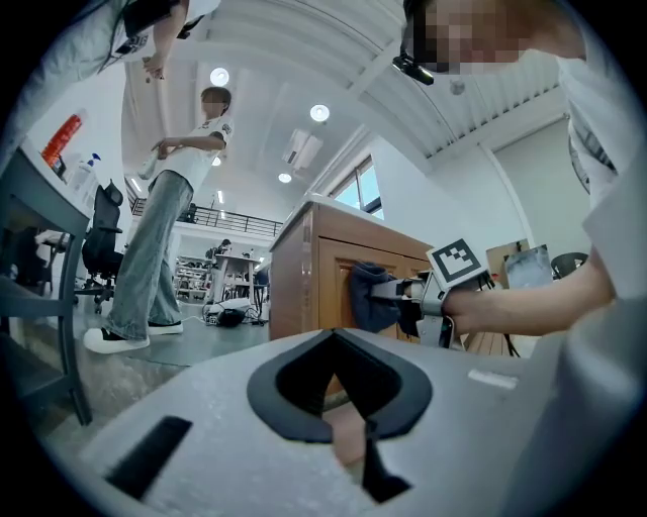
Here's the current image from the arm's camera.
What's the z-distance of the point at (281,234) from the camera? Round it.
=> 0.4 m
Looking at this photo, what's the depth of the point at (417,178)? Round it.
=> 2.6 m
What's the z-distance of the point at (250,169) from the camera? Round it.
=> 6.2 m
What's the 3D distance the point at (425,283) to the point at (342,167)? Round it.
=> 5.8 m
